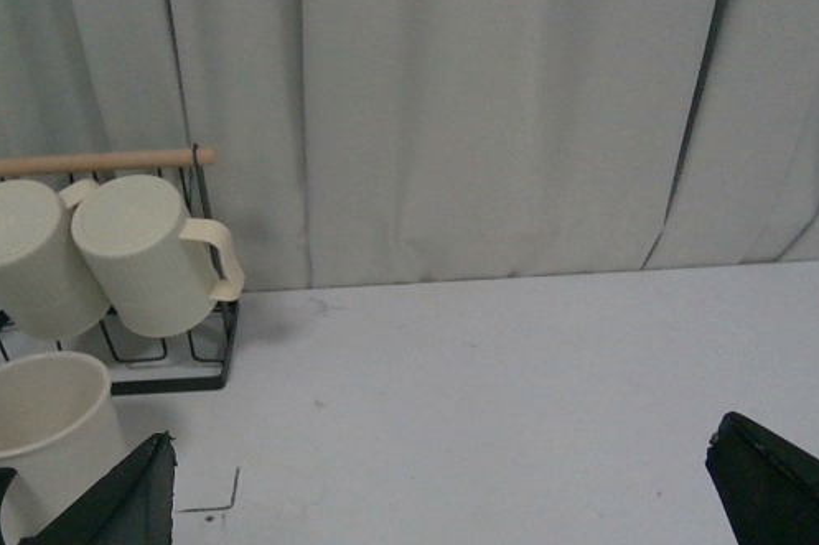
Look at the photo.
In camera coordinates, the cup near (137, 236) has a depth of 42 cm.
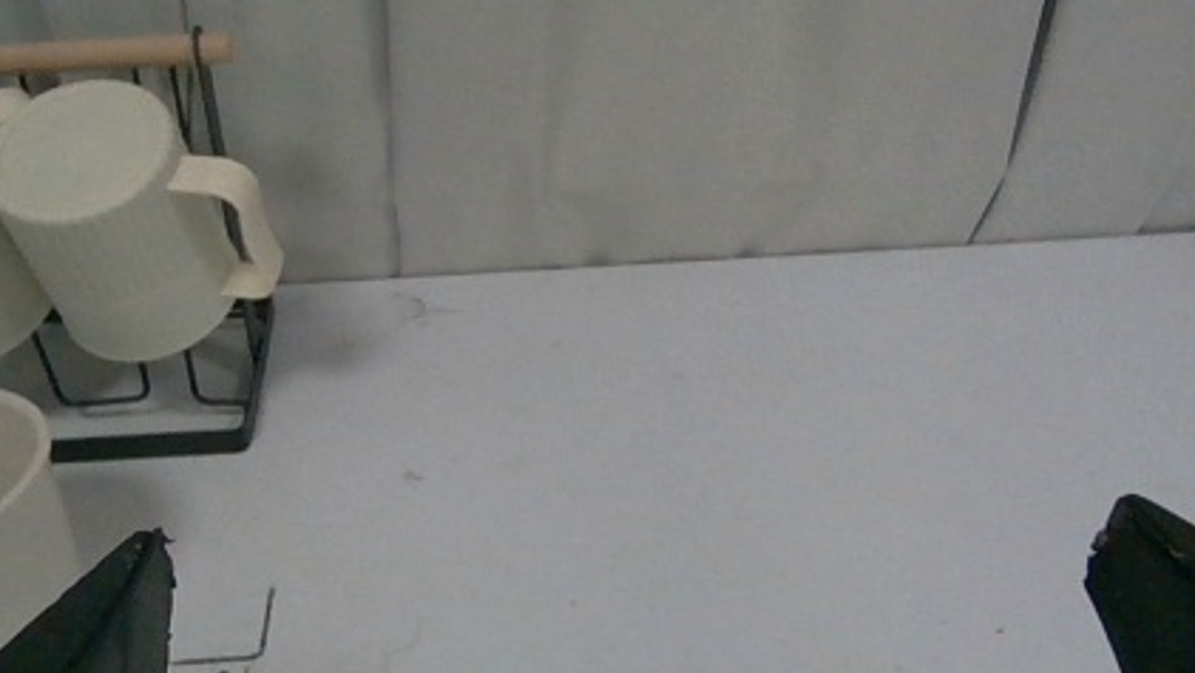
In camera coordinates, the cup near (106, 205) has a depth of 41 cm.
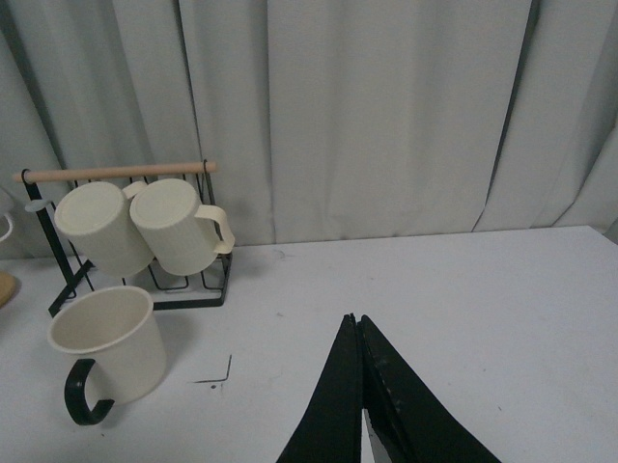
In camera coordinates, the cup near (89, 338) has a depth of 40 cm.
